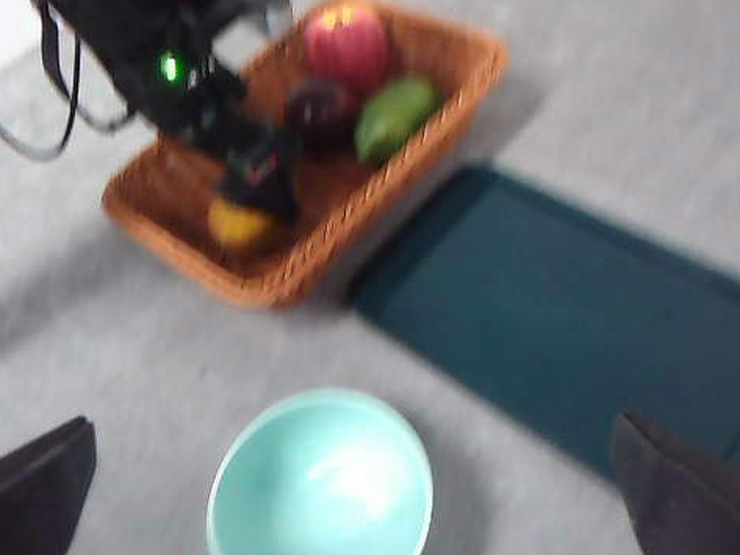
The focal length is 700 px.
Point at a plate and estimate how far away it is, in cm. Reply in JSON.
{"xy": [576, 325], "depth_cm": 45.2}
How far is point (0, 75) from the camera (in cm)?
77.7
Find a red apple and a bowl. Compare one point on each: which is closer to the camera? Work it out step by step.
Red apple: at (346, 44), depth ≈ 56.1 cm
Bowl: at (318, 508), depth ≈ 42.2 cm
Compare the depths: 42.2 < 56.1
Answer: bowl
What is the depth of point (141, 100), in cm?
42.6
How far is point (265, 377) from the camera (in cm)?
48.4
